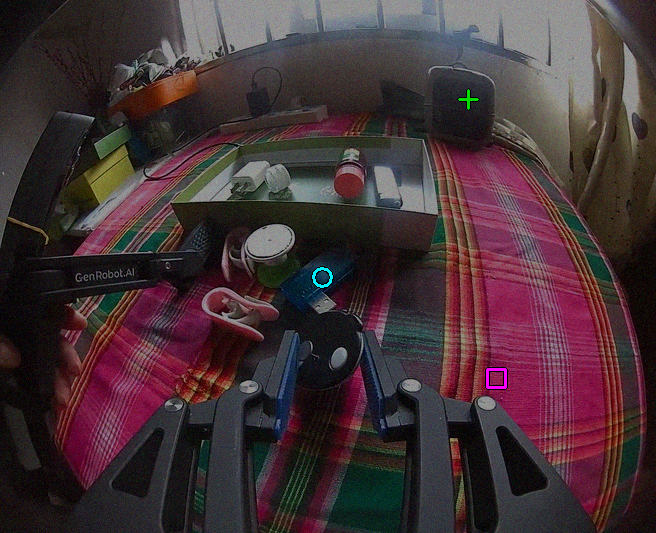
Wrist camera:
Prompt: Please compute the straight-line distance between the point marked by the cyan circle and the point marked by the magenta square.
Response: about 0.123 m

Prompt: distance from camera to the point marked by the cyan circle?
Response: about 0.156 m

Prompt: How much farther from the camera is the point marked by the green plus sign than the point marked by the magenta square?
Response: about 0.160 m

